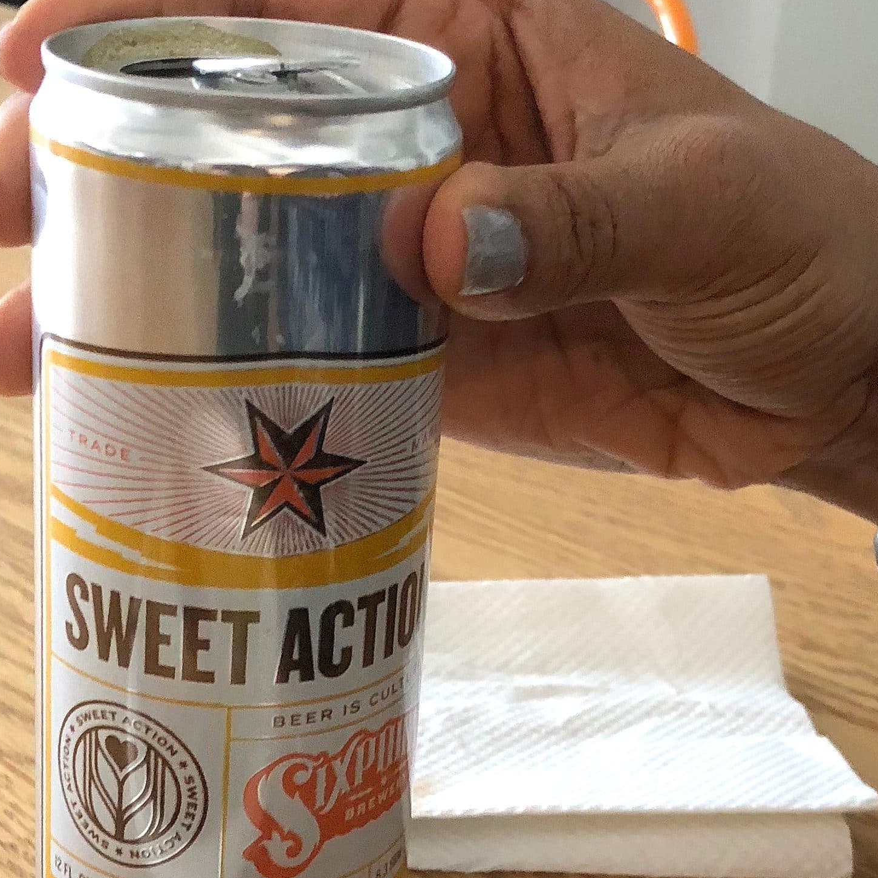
How much distance lies between the beer can at column 229, row 551 and the folded napkin at column 623, row 734, point to point?
A) 13 cm
B) 22 cm
C) 39 cm
Answer:
A)
Camera-to-folded napkin at column 623, row 734 range?
A) 12 cm
B) 28 cm
C) 19 cm
D) 42 cm
Answer:
D)
